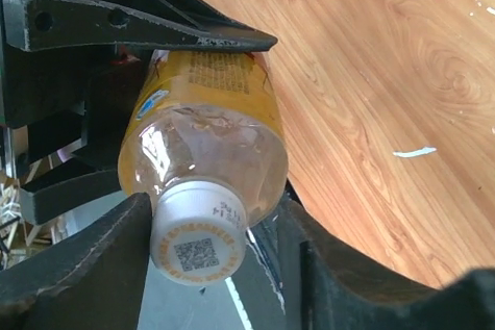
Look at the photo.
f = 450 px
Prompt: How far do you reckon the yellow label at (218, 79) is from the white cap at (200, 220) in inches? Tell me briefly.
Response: ~2.9 inches

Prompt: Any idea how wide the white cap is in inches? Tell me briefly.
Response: Roughly 1.1 inches.

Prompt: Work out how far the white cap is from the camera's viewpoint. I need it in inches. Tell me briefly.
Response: Around 5.1 inches.

